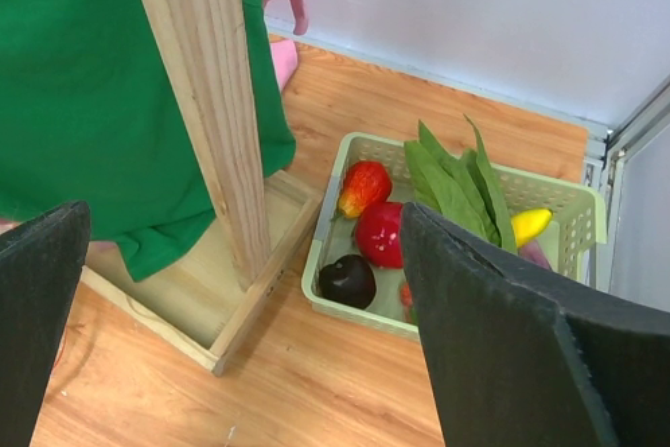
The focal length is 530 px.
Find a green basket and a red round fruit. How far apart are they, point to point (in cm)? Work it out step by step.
Green basket: pixel (579, 228), depth: about 59.1 cm
Red round fruit: pixel (378, 230), depth: about 58.6 cm
Offset in the image plane: about 23.1 cm
Depth offset = 59.1 - 58.6 = 0.5 cm
Straight-line distance = sqrt(offset in the image plane^2 + depth offset^2) = sqrt(23.1^2 + 0.5^2) = 23.1 cm
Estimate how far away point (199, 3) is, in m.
0.226
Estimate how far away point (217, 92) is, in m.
0.282
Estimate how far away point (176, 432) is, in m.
0.552
